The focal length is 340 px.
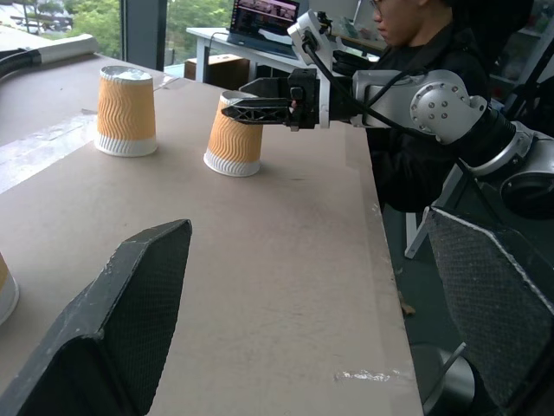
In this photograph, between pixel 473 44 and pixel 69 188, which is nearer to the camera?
pixel 69 188

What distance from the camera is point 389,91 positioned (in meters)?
0.330

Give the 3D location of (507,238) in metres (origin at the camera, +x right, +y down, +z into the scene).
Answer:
(0.048, 0.006, 0.072)

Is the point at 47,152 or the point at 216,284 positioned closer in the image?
the point at 216,284

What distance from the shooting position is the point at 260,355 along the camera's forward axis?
0.226 metres

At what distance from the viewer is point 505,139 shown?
33.7cm

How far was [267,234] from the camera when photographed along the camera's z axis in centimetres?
33.4

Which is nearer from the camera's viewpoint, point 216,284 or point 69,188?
point 216,284

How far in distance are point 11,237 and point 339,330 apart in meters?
0.259

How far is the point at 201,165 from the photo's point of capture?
414mm

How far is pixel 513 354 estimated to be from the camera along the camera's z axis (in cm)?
6.6

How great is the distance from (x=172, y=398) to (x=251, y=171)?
0.276 m

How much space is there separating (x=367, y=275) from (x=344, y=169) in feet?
0.701

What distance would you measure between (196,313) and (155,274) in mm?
179

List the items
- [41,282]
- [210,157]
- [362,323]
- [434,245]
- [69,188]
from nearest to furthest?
[434,245]
[41,282]
[362,323]
[69,188]
[210,157]

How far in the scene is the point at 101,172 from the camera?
35.8 cm

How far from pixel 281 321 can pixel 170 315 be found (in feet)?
0.597

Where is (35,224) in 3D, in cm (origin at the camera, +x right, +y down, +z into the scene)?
(-19.8, 1.1, 27.3)

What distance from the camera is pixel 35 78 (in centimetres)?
50.5

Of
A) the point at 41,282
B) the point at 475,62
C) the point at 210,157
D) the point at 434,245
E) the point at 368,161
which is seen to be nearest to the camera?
the point at 434,245

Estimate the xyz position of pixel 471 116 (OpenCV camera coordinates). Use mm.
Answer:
(184, -90, 328)

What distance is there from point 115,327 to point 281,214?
31.0 centimetres

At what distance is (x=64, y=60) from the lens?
605mm
